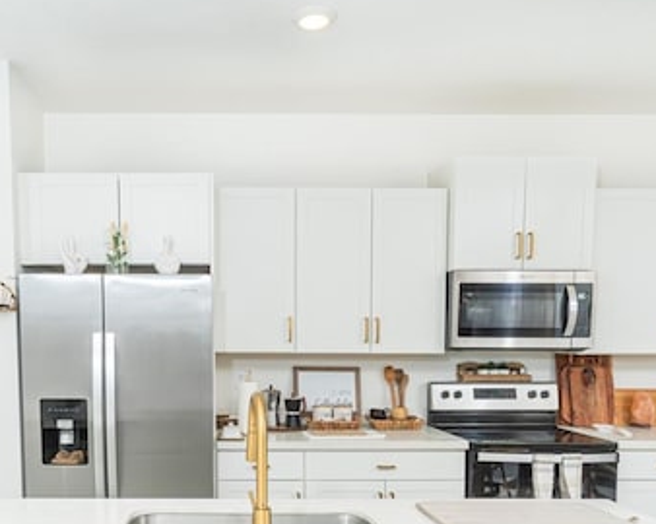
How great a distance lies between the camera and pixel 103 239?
308cm

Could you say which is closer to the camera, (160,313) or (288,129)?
(160,313)

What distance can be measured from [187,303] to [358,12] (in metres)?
1.41

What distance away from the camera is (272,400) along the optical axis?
338 centimetres

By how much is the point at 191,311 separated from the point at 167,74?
3.91 feet

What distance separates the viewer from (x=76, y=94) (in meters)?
3.25

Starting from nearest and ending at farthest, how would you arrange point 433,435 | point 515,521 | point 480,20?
1. point 515,521
2. point 480,20
3. point 433,435

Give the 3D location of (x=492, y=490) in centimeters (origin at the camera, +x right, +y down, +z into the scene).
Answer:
(83, 118, 302)

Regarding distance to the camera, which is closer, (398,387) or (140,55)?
(140,55)

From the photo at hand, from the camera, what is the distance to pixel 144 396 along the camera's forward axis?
2.68 meters

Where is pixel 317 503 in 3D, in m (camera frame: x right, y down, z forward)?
(-0.04, 0.77, 1.82)

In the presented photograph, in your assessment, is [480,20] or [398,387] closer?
[480,20]

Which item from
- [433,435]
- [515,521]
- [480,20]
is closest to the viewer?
[515,521]

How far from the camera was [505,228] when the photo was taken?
3.40 metres

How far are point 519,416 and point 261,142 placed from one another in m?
2.23

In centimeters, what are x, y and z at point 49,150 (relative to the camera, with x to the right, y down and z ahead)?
(-165, -65, 352)

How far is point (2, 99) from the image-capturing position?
113 inches

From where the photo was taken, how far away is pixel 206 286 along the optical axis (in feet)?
9.11

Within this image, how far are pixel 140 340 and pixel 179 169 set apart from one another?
1276 millimetres

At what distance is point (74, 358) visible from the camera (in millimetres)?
2646

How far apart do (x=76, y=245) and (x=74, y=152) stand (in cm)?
87

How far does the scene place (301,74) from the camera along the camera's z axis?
123 inches

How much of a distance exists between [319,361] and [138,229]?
1.29 metres
